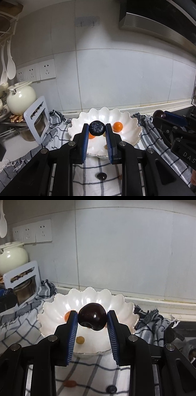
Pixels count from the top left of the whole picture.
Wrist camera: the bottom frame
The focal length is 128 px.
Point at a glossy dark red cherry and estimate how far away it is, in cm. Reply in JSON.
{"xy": [92, 317], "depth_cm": 11.2}
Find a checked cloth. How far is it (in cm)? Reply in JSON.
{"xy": [11, 323], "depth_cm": 36.3}
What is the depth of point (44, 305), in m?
0.377
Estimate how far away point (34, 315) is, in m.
0.414
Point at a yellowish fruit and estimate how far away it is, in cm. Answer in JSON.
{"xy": [79, 340], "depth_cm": 30.8}
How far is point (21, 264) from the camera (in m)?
0.452
